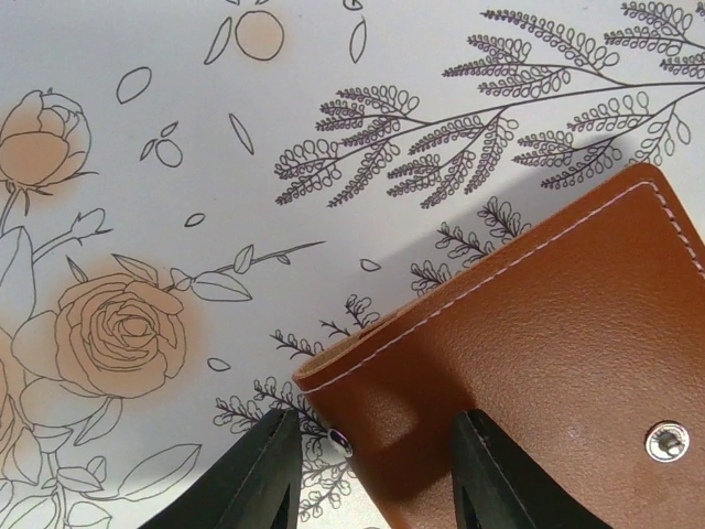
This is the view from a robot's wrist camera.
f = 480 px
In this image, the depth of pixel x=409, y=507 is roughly 0.095 meters.
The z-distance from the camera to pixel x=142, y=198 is 0.094 meters.
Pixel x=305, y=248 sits 0.097 meters from the camera.
